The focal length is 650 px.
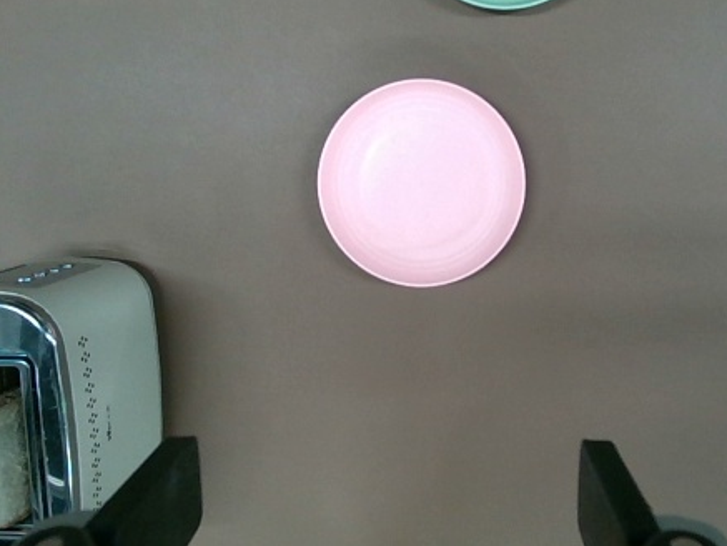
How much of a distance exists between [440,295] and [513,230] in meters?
0.102

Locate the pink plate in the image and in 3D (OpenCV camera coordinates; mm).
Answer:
(420, 182), at (56, -90, 632)

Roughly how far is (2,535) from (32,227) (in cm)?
29.6

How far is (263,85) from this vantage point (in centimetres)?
63.9

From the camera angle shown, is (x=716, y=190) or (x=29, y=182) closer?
(x=716, y=190)

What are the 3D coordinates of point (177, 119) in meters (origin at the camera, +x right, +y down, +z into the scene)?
(-0.184, -0.154, 0.655)

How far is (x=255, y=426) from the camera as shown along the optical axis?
2.320ft

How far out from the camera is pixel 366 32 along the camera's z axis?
24.29 inches

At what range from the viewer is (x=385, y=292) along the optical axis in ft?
2.175

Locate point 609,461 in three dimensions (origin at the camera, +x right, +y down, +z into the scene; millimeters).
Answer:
(52, 40, 134)

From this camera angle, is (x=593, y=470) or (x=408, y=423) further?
(x=408, y=423)

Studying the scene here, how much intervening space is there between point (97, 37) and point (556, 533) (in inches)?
27.35

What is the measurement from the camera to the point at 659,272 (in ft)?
2.043

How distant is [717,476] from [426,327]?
1.137ft

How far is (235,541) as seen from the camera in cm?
73.5

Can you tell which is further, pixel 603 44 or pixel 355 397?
pixel 355 397

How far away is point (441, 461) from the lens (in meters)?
0.689

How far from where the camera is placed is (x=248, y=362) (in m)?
0.694
